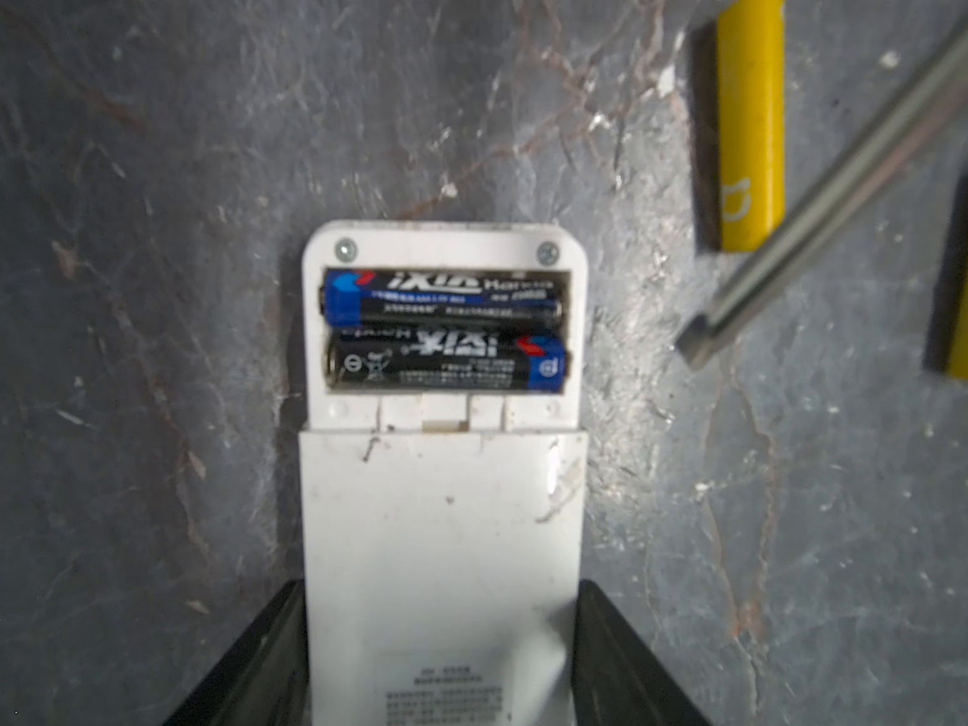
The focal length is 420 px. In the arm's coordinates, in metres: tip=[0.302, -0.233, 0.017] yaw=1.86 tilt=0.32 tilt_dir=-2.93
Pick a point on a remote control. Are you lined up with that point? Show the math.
Remote control: pixel (441, 512)
Spot straight below the gripper: (434, 611)
Error right in the image ≈ 0.002 m
Error up in the image ≈ 0.027 m
Image right, in the arm's axes = (cos(yaw), sin(yaw)) = (cos(1.86), sin(1.86)) = (-0.285, 0.958)
Image up, in the arm's axes = (-sin(yaw), cos(yaw)) = (-0.958, -0.285)
Move = error right × image right + error up × image up = 0.002 × (-0.285, 0.958) + 0.027 × (-0.958, -0.285) = (-0.026, -0.006) m
Target = tip + move = (0.302, -0.233) + (-0.026, -0.006) = (0.276, -0.239) m
Length of the move = √((-0.026)² + (-0.006)²) = 0.027 m
Lined up (within 0.02 m)? 0.027 ≥ 0.02, so no
